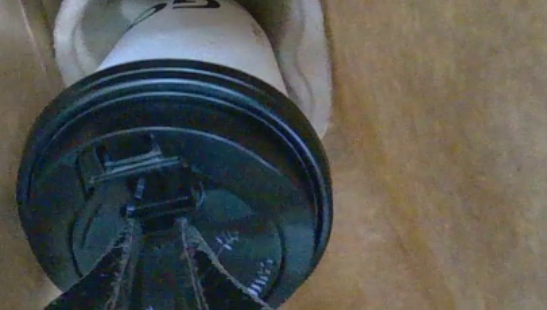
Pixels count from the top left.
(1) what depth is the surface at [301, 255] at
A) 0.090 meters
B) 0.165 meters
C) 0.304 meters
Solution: B
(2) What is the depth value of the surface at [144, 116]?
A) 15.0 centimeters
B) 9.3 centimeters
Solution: A
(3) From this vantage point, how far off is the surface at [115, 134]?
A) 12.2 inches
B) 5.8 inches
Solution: B
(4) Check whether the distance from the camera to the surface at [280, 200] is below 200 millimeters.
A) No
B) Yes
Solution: B
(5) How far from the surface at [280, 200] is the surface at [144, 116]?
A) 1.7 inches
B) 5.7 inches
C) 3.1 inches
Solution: A
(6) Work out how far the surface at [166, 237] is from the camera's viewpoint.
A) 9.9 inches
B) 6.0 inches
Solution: B
